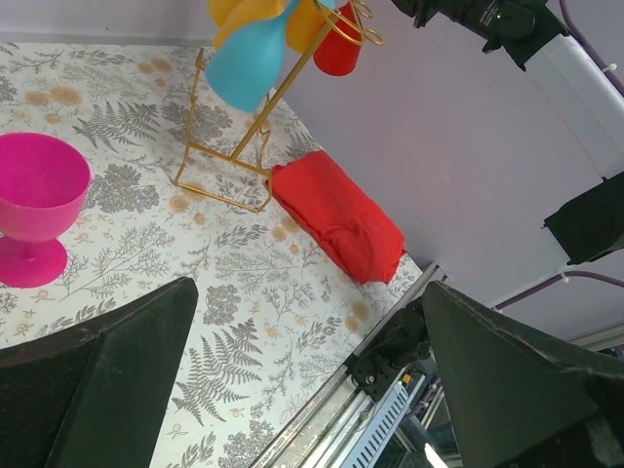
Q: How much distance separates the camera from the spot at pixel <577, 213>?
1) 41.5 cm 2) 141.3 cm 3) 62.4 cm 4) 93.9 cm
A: 1
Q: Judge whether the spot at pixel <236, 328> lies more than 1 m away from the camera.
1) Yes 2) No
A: 2
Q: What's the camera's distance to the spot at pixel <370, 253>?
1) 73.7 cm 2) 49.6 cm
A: 1
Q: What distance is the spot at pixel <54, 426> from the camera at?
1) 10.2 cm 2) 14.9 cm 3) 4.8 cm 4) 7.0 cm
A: 4
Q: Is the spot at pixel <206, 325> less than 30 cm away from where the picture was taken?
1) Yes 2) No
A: 2
